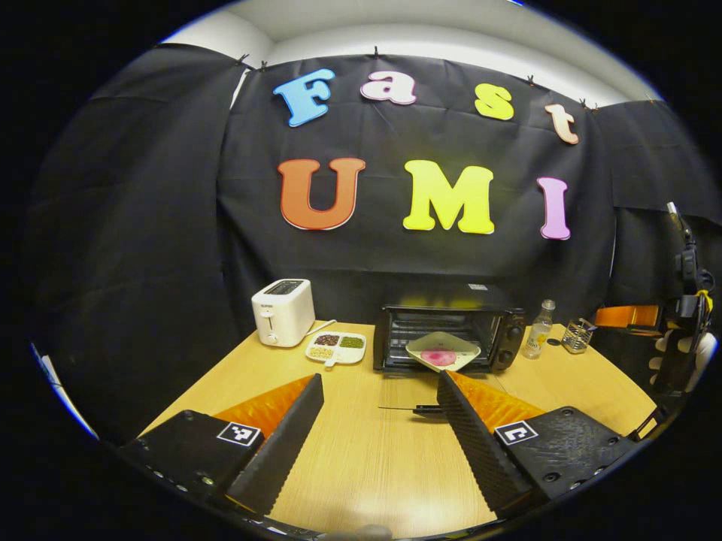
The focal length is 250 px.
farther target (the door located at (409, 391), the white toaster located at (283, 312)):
white toaster
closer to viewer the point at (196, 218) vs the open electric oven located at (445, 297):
open electric oven located at (445, 297)
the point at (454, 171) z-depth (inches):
30
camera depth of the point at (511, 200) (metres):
0.73
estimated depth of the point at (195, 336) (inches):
26
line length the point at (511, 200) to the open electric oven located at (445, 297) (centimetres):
57
